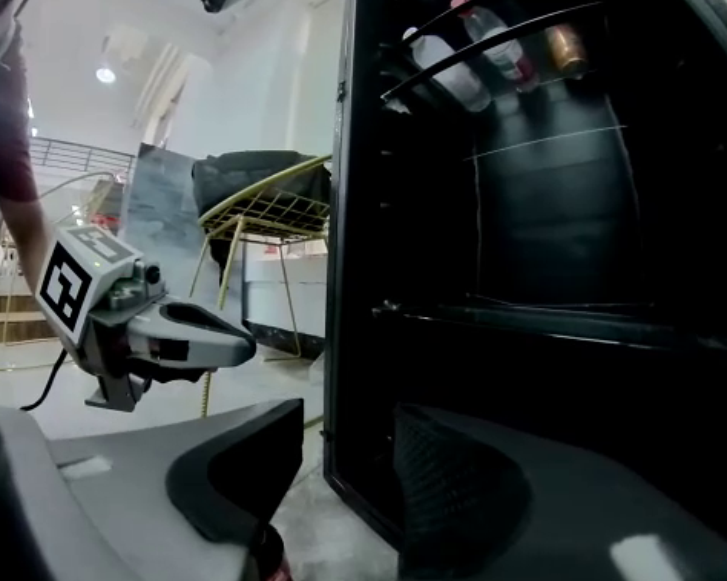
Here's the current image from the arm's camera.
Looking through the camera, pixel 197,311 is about 19.5 cm away.
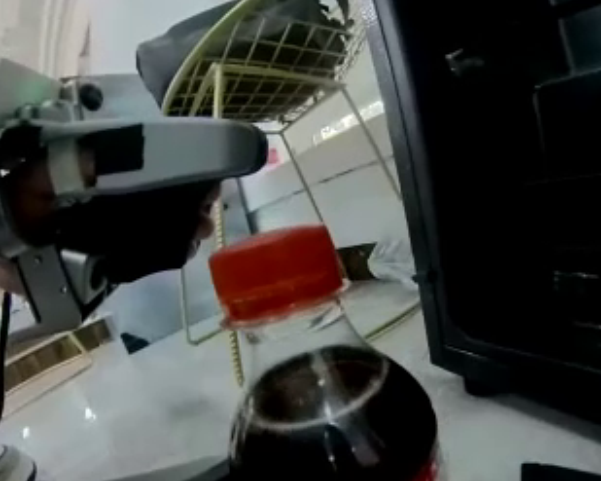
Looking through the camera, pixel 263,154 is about 15.0 cm away.
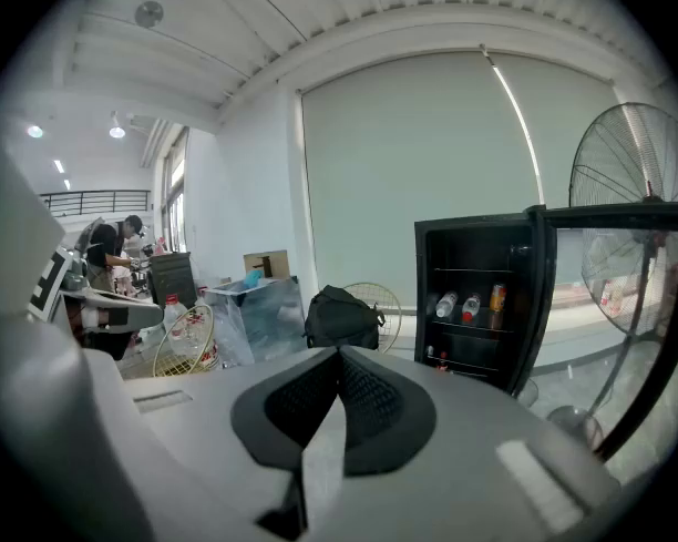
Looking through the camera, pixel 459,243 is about 66.9 cm away.
